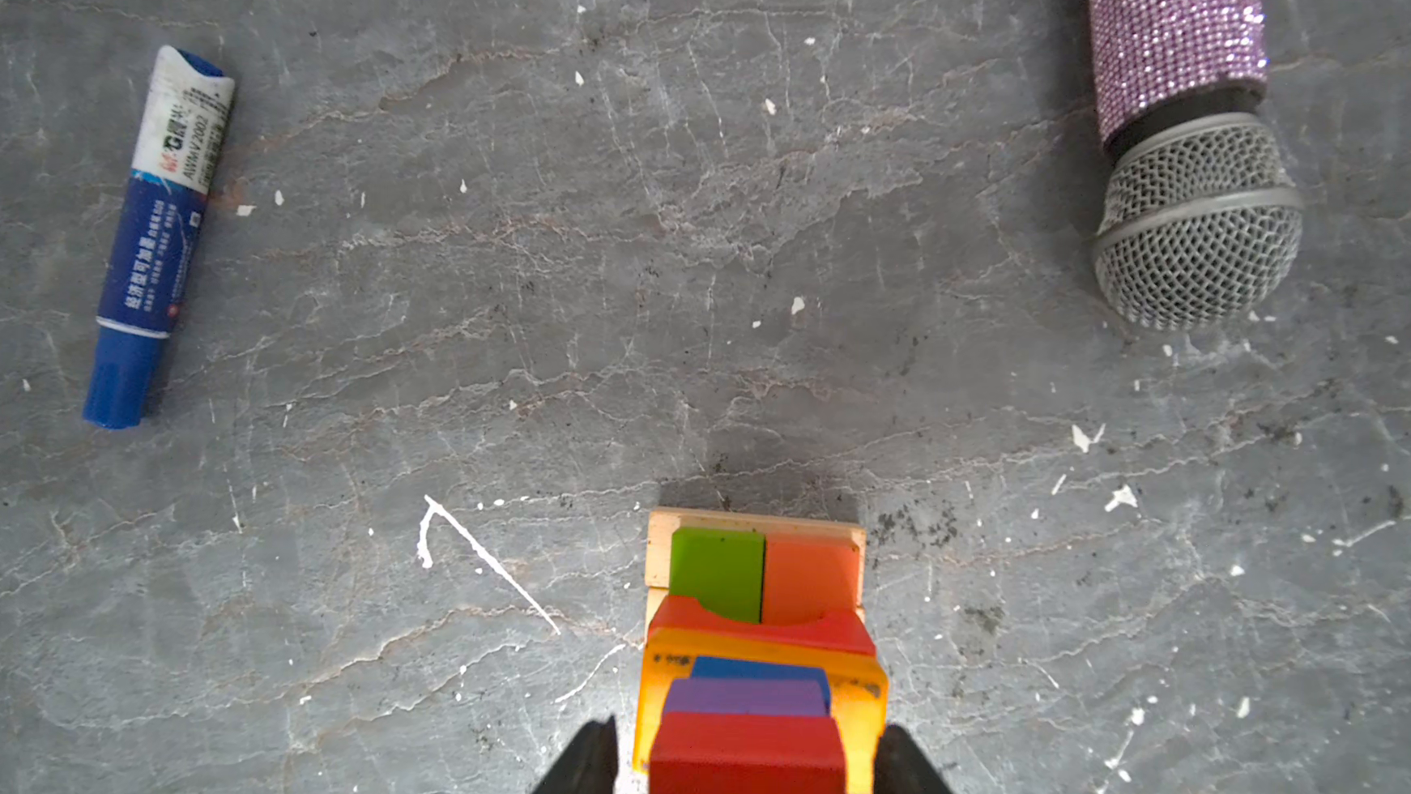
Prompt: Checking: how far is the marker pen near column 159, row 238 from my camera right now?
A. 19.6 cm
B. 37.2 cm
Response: A

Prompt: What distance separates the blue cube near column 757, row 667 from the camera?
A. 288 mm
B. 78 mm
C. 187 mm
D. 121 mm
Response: D

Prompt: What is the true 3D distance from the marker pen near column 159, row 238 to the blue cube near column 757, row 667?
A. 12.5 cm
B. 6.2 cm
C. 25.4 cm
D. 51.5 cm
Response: C

